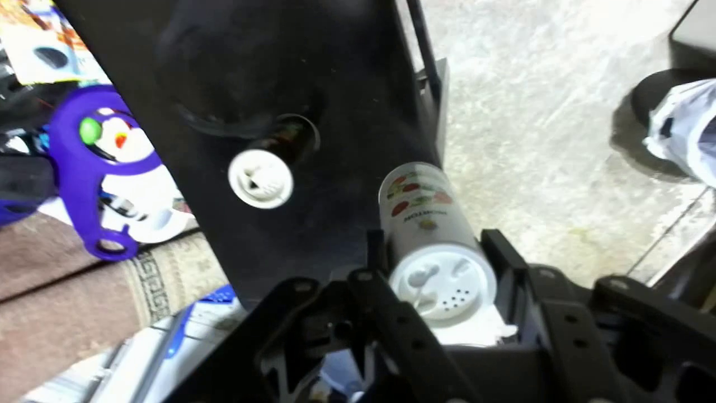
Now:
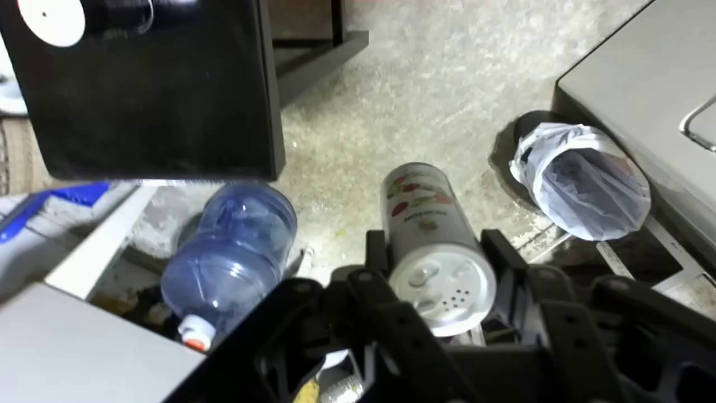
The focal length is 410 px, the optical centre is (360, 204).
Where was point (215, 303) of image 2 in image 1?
hidden
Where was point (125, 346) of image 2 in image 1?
out of view
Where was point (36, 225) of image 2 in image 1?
[190, 331]
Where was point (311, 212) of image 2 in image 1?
hidden
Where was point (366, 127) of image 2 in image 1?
[467, 152]
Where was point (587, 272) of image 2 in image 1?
out of view
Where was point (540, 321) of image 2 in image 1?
on the gripper
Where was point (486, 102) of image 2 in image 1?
[591, 84]
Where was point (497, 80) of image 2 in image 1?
[598, 58]
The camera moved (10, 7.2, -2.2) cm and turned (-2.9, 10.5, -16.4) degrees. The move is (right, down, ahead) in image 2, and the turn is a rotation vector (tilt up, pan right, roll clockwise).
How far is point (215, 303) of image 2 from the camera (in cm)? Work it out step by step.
Same point in image 1: hidden, so can't triangulate
Depth by eye ≈ 96.5 cm
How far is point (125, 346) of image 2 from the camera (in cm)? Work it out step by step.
Same point in image 1: out of view, so can't triangulate
Depth by eye ≈ 78.7 cm
